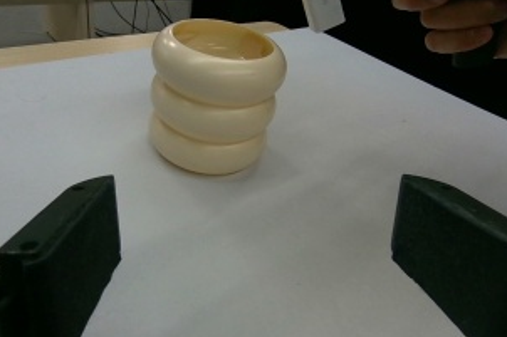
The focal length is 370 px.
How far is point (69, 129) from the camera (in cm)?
32.2
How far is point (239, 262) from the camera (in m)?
0.25
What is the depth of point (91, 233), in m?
0.08
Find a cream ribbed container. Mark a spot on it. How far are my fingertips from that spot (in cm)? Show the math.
Where the fingertips would meet: at (259, 193), depth ≈ 11.4 cm
Cream ribbed container: at (219, 62), depth ≈ 24.9 cm
Forward = object depth − fingertip depth = 24.9 − 11.4 = 13.5 cm
Right of the fingertips ≈ -1.6 cm
Down from the fingertips ≈ -8.1 cm
Total distance = √(forward² + right² + down²) = √(13.5² + (-1.6)² + (-8.1)²) = 15.8 cm
